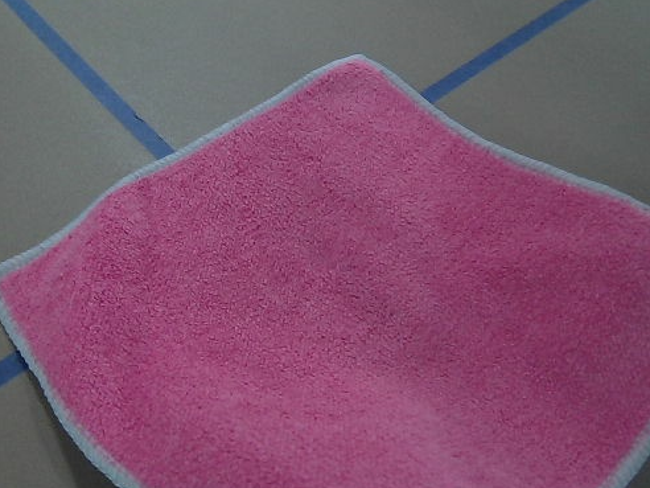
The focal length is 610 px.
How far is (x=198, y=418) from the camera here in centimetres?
20.8

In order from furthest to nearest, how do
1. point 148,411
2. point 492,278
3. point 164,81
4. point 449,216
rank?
point 164,81
point 449,216
point 492,278
point 148,411

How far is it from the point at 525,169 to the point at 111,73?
0.745 ft

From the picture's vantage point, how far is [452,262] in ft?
0.882

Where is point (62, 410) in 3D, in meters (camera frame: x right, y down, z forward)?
(-0.100, 0.064, 0.233)

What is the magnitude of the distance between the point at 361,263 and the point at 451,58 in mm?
167

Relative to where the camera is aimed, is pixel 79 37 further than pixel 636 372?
Yes

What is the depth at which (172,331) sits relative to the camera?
0.813 feet

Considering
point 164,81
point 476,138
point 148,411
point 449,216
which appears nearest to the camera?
point 148,411

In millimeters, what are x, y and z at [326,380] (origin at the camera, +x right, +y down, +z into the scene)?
(1, 53, 236)

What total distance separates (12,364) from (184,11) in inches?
9.06

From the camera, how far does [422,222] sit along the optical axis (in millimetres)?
283

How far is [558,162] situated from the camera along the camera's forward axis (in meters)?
0.334

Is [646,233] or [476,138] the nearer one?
[646,233]

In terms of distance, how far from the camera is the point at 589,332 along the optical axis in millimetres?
231

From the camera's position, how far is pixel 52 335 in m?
0.251

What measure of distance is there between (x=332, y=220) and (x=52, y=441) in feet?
0.487

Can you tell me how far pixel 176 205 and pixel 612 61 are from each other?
11.03 inches

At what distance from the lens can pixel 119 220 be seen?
0.917 ft

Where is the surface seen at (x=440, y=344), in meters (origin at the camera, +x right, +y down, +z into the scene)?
(0.047, 0.041, 0.246)

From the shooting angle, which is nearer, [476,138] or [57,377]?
[57,377]

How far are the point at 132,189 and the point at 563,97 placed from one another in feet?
0.812

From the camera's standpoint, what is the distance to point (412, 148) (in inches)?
12.39
